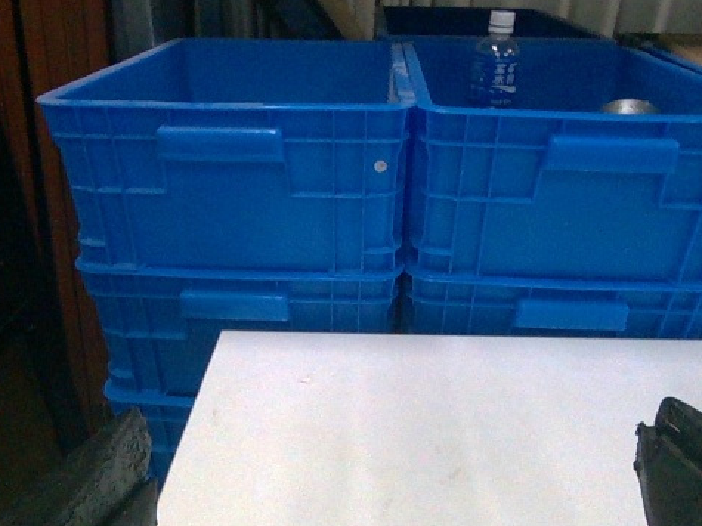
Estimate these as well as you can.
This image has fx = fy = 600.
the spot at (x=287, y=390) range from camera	0.492m
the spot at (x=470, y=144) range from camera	0.499m
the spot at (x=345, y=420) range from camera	0.463m
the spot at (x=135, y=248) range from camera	0.548m
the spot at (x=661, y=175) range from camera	0.504m
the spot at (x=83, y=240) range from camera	0.549m
